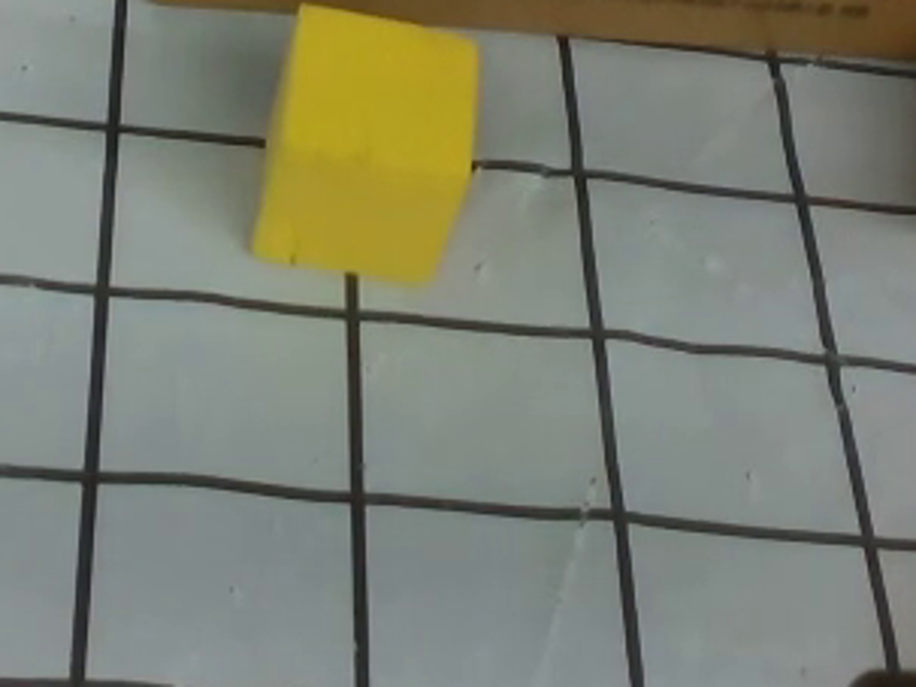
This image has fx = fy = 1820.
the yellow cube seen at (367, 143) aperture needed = 3.8 centimetres
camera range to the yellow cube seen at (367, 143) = 33.5 centimetres
